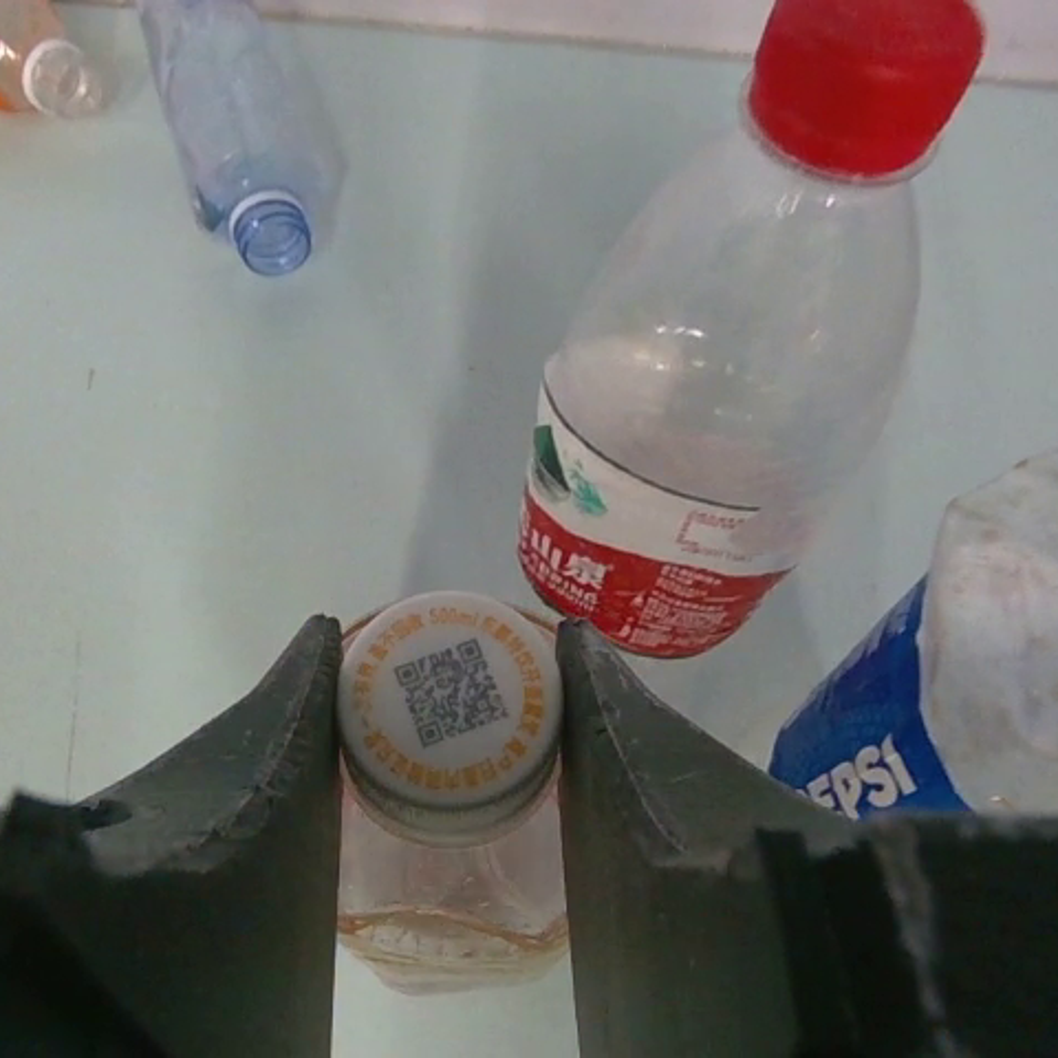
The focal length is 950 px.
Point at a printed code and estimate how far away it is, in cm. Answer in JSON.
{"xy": [455, 704], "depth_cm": 11.9}
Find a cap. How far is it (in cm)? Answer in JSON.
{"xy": [862, 71], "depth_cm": 13.5}
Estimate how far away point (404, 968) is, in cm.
16.7
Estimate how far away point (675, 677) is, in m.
0.327
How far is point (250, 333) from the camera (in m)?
0.389
